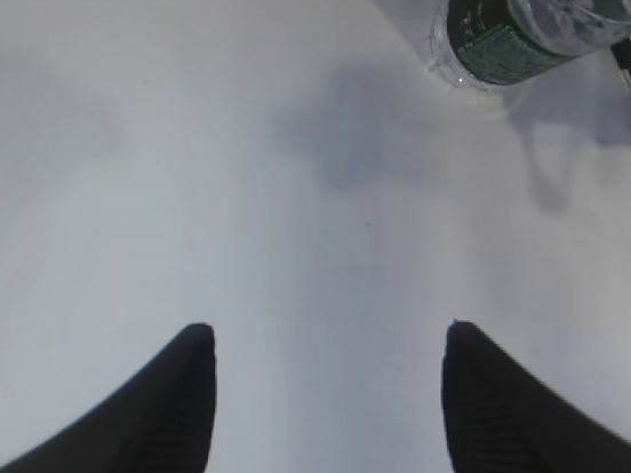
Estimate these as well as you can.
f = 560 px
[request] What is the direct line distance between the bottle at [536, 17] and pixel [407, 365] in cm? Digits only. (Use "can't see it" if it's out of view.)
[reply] 18.8
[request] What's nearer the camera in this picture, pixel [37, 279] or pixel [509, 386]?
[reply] pixel [509, 386]
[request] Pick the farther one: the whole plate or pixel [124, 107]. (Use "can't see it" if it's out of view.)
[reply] can't see it
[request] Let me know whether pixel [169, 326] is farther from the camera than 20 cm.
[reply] yes
